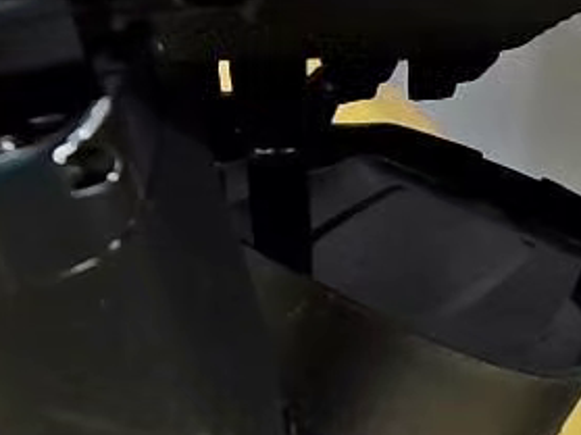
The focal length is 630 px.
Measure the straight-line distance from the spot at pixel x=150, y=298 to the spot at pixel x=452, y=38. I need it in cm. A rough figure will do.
Straight line: 4 cm.

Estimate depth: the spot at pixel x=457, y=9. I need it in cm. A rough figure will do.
Its depth is about 6 cm.

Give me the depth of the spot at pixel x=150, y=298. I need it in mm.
Depth: 60 mm.

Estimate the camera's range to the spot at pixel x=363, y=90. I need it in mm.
Around 142 mm.

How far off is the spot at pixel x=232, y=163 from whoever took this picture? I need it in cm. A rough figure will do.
I'd estimate 13 cm.

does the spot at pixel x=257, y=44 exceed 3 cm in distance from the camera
yes

